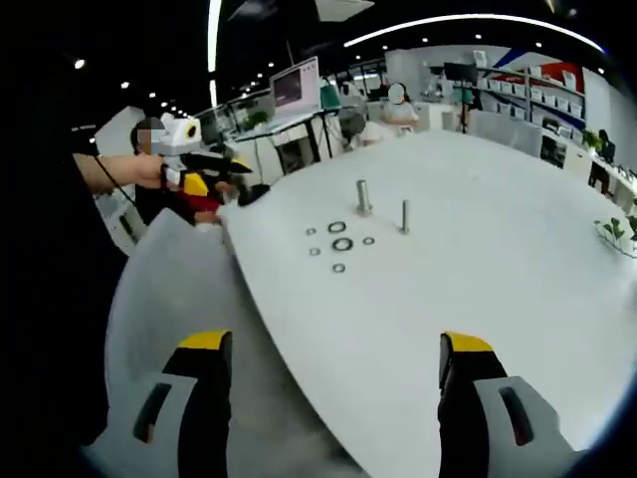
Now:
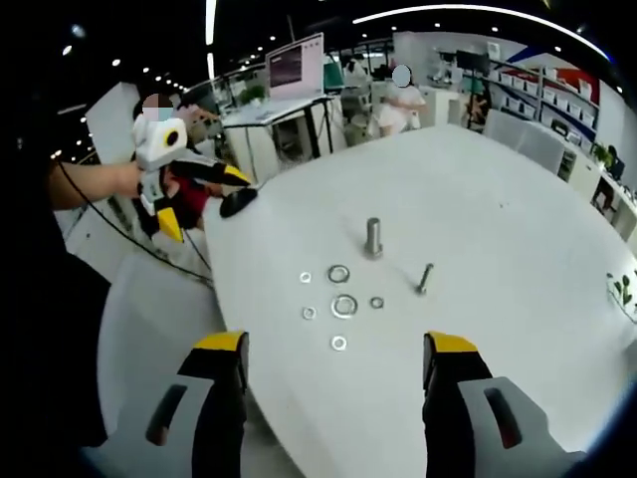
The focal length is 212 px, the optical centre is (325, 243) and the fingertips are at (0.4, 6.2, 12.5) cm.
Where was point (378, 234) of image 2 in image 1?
[366, 192]
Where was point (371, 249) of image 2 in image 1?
[363, 207]
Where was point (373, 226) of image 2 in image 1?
[361, 185]
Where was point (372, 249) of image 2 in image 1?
[363, 207]
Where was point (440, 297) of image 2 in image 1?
[425, 243]
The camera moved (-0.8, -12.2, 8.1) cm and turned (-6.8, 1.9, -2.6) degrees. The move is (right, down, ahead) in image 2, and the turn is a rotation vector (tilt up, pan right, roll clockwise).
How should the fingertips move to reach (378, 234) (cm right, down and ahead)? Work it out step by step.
Same point in image 1: (366, 192)
Lens distortion: small
Corrected for the turn = (366, 192) rotated by (6.8, -1.9, 2.6) degrees = (363, 167)
Disparity in y = 167 - 234 = -67 px
Pixels from centre = 167 - 243 = -76 px
Depth = (focal length × move down - pixels from centre × move ahead) / disparity = (212 × (-12.2) - (-76) × 8.1) / (-67) = (-2586.4 - (-615.6)) / (-67) = -1970.8 / (-67) = 29.4 cm
Right of the camera ≈ 7.5 cm
Down from the camera ≈ -1.2 cm
Offset = (right, down, depth) - fingertips = (7.5, -1.2, 29.4) - (0.4, 6.2, 12.5) = (7.1, -7.4, 16.9) cm
Between the fingers? no
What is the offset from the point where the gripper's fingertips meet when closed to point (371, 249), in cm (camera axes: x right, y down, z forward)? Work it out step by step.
Same point in image 1: (363, 207)
Lens distortion: small
Corrected for the turn = (363, 207) rotated by (6.8, -1.9, 2.6) degrees = (359, 182)
Disparity in y = 182 - 249 = -67 px
Pixels from centre = 182 - 243 = -61 px
Depth = (focal length × move down - pixels from centre × move ahead) / disparity = (212 × (-12.2) - (-61) × 8.1) / (-67) = (-2586.4 - (-494.1)) / (-67) = -2092.3 / (-67) = 31.2 cm
Right of the camera = (x - centre x) × depth / focal length = (371 - 325) × 31.2 / 212 = 6.8 cm
Down from the camera = (y - centre y) × depth / focal length = (249 - 243) × 31.2 / 212 = 0.9 cm
Offset = (right, down, depth) - fingertips = (6.8, 0.9, 31.2) - (0.4, 6.2, 12.5) = (6.4, -5.3, 18.7) cm
Between the fingers? no
